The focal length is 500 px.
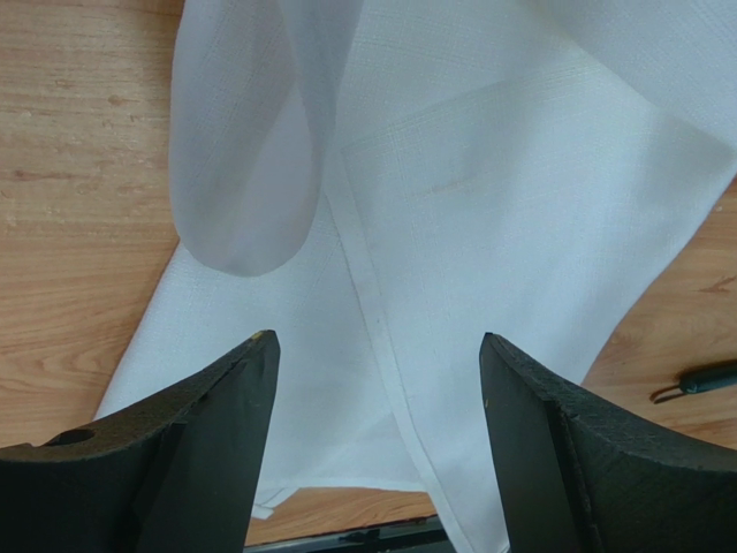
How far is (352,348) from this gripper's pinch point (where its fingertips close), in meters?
0.087

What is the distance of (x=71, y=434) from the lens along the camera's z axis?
7.6cm

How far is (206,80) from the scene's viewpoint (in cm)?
13.7

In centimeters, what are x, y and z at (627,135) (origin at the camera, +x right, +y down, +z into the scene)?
(10.6, -5.8, 20.1)

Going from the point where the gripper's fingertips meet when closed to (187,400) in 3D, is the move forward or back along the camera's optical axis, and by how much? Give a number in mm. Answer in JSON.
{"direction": "back", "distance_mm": 57}

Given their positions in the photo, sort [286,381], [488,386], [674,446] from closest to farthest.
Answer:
1. [674,446]
2. [488,386]
3. [286,381]

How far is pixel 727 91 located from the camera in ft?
0.474

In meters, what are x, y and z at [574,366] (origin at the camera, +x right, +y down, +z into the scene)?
(0.118, 0.052, 0.281)

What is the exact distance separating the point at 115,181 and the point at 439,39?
0.115 metres

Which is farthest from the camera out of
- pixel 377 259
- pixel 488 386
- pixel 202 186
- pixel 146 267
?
pixel 377 259

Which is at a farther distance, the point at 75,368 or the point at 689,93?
the point at 75,368

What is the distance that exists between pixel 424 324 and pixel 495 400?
0.112 m

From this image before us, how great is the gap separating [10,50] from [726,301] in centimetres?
35.3

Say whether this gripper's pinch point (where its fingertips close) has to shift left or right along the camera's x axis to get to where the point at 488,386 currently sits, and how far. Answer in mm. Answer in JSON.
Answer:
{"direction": "right", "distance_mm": 30}

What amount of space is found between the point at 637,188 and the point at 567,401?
0.526ft

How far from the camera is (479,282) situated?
0.229m

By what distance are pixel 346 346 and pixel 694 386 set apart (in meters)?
0.246

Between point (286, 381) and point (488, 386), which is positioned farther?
point (286, 381)

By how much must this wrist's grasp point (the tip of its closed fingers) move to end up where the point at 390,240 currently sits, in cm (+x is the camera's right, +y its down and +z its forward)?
(0.6, -3.5, 5.4)

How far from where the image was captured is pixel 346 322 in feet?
0.734

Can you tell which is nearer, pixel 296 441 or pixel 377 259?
pixel 377 259

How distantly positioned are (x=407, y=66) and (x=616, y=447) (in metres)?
0.136

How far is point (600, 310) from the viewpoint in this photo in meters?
0.258

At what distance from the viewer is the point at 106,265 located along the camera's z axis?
0.593 feet

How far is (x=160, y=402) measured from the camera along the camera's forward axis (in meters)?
0.092

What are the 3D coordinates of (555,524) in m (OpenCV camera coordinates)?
(0.032, 0.042, 0.082)

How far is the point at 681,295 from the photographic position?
0.272 meters
